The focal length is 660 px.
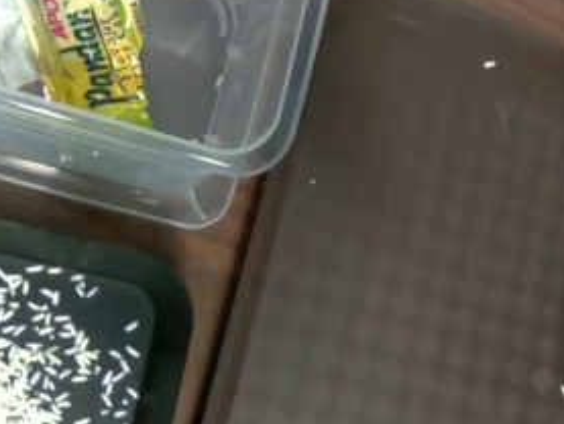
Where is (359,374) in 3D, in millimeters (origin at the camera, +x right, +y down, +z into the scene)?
(37, 79, 321)

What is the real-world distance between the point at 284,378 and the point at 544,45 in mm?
240

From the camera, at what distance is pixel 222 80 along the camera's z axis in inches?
12.66

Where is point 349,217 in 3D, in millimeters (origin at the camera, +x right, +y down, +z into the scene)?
(33, 3, 333)

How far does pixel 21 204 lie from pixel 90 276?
4.3cm

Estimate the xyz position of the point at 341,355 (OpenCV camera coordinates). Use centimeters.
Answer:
(2.8, 7.0, 31.9)

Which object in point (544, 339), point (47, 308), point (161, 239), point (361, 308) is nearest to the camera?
point (47, 308)

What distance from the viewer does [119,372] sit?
284mm

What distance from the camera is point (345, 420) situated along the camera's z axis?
1.031 ft

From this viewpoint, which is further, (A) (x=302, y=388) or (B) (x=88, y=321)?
(A) (x=302, y=388)

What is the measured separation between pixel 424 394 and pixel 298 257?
0.309 feet

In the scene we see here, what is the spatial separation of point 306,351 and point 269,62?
143 mm

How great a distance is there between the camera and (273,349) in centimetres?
30.9

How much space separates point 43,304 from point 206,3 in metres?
0.163

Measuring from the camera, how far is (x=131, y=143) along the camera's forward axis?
207 mm

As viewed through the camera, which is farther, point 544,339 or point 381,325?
point 544,339

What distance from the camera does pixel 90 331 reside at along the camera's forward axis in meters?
0.283

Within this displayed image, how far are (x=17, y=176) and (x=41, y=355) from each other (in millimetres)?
78

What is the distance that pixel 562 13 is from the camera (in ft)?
1.319

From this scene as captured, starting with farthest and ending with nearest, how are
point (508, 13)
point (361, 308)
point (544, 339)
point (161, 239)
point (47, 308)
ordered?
point (508, 13)
point (544, 339)
point (361, 308)
point (161, 239)
point (47, 308)

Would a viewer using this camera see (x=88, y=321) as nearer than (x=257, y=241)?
Yes

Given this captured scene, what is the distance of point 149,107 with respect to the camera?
0.308 meters

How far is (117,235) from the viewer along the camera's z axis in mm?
296
